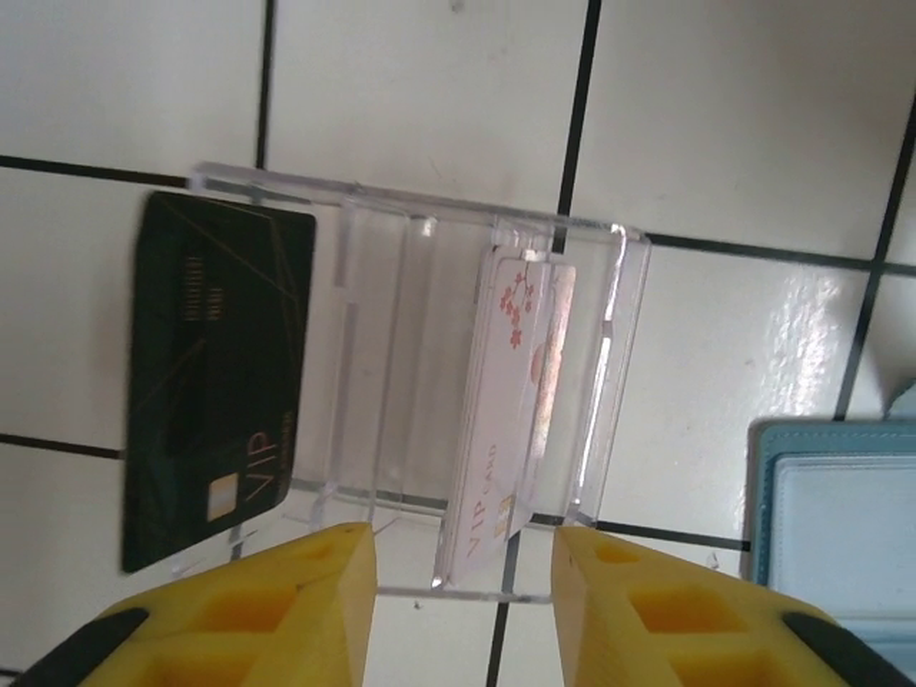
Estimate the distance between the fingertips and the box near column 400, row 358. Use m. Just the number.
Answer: 0.105
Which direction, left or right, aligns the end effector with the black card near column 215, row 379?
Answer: left
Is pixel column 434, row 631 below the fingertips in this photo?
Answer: Yep.
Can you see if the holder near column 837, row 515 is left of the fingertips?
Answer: Nope.
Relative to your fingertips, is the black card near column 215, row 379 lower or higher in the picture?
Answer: Higher.
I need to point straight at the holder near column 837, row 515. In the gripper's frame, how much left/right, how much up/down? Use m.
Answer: right by 0.125, down by 0.061
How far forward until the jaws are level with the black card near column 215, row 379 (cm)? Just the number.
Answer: 4.9
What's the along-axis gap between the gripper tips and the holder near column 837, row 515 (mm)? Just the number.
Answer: 74
